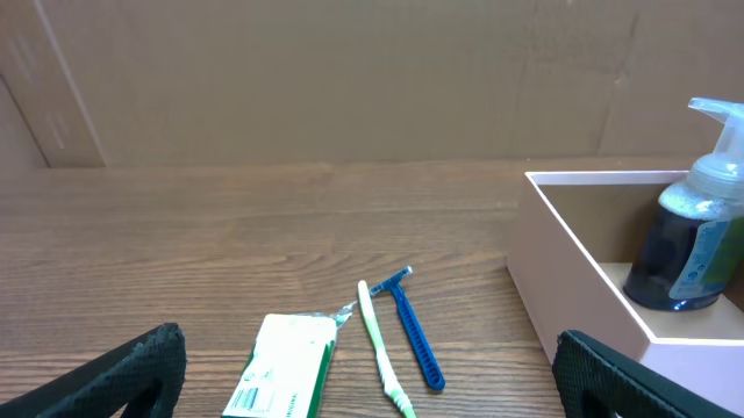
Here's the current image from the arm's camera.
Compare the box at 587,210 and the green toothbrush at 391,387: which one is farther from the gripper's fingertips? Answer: The box.
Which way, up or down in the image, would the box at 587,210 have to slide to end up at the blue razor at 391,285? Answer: Down.
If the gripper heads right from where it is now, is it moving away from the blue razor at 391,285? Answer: No.
